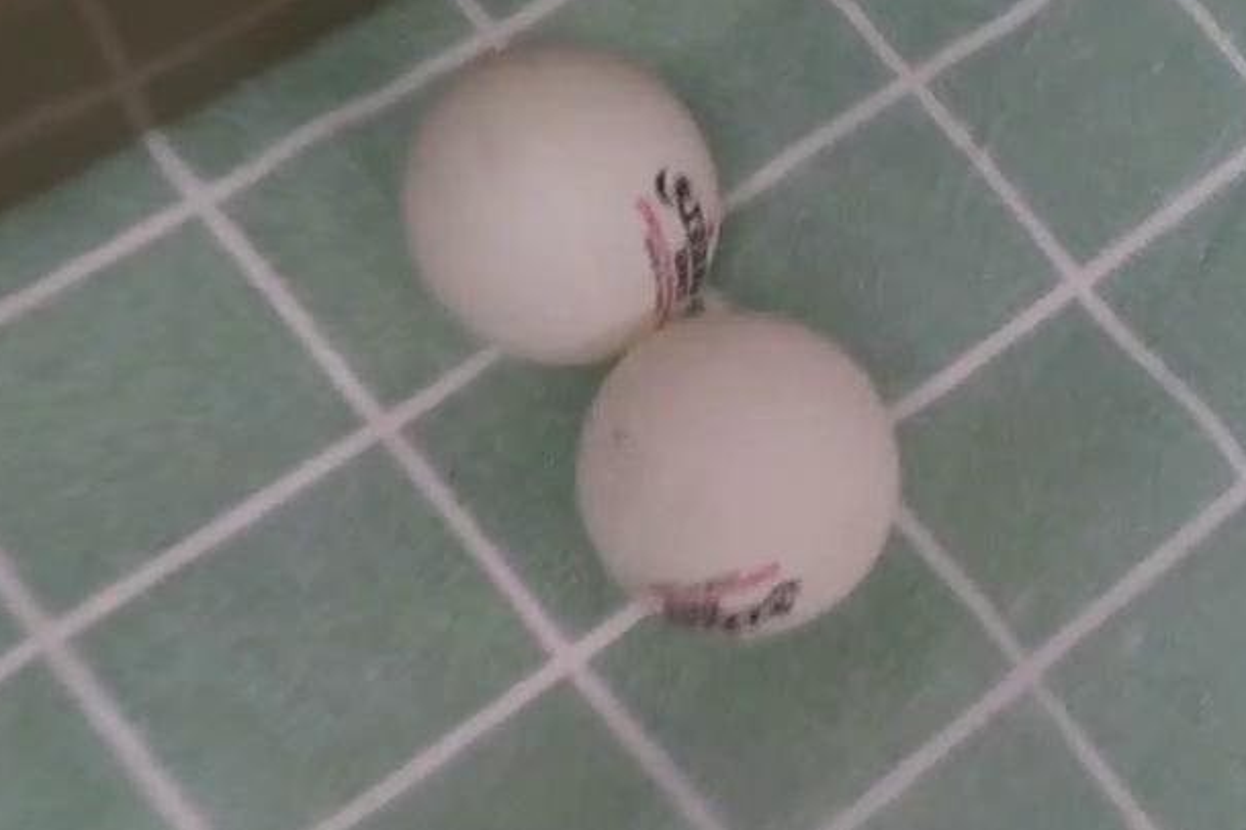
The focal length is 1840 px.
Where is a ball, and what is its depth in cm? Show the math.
Location: (565, 205)
Edges: (409, 163), (712, 248)
Size in the image = √((712 − 409)² + (248 − 163)²) = 315 px
Physical size ≈ 4.0 cm
Depth = focal length × physical size / size in the image = 1840 × 4.0 / 315 = 23.4 cm
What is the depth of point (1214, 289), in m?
0.28
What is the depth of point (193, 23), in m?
0.22
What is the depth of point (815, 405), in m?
0.22
